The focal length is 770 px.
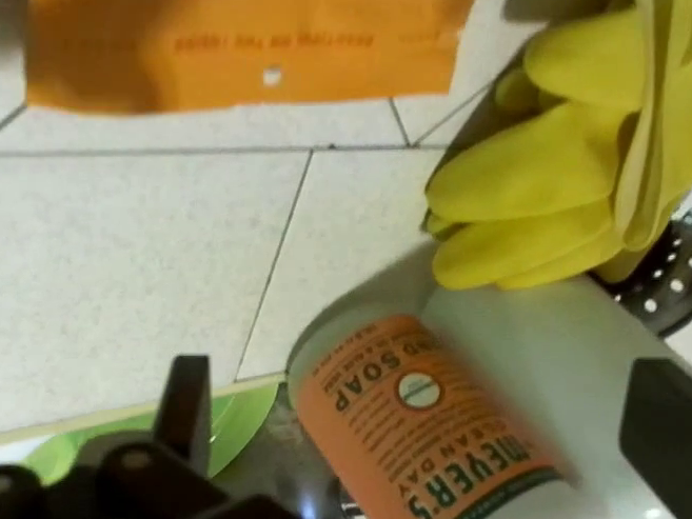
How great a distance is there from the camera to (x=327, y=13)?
0.21 meters

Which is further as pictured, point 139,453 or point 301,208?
point 301,208

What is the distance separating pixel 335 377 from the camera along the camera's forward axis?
0.30 meters

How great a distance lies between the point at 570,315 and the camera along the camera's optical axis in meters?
0.32

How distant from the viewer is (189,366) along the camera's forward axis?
14.6 centimetres

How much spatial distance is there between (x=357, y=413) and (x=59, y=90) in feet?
0.54

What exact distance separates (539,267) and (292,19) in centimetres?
15.6

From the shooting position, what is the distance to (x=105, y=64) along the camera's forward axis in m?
0.18

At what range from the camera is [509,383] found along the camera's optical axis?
12.23 inches

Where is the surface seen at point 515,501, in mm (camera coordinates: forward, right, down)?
(262, 56, 81)

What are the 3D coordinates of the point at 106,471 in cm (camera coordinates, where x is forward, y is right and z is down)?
(10.8, -3.5, 3.1)

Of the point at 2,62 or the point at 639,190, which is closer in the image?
the point at 2,62

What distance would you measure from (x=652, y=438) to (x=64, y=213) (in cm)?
16.0

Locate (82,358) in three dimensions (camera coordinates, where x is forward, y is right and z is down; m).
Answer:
(0.255, -0.090, 0.034)

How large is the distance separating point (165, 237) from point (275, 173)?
0.138ft

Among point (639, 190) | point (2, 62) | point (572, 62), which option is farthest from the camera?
point (639, 190)

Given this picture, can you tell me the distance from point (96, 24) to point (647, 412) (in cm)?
14.3

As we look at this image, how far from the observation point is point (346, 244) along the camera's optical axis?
0.30 m

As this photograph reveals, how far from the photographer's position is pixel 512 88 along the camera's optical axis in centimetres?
28.8

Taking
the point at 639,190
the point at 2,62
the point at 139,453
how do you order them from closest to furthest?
the point at 139,453, the point at 2,62, the point at 639,190

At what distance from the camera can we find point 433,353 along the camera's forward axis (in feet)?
1.01

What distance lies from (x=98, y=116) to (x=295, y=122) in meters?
0.07
